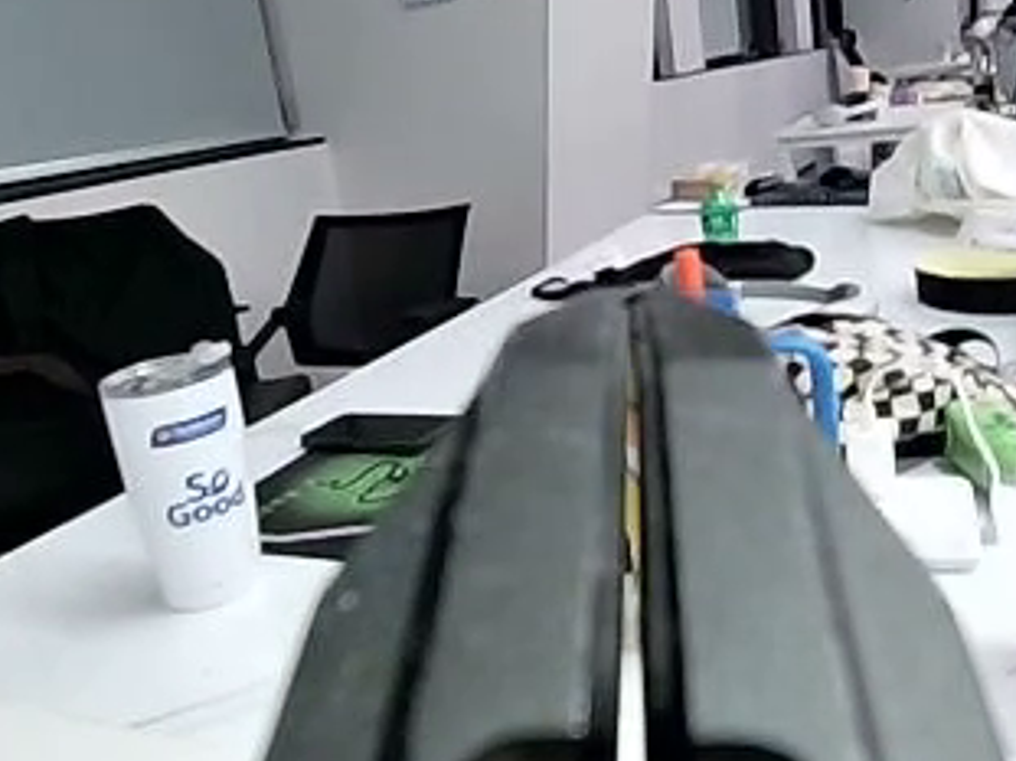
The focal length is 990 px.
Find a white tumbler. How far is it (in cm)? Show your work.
Pixel: (178, 432)
Opposite edges: (163, 361), (212, 604)
Apparent size = √((212 − 163)² + (604 − 361)²) = 248 px
True size ≈ 17.9 cm
Distance from the camera = focal length × true size ÷ apparent size = 990 × 17.9 ÷ 248 = 71.5 cm
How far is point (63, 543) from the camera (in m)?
0.852
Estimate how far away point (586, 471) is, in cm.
6.9
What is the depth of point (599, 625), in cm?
6.0
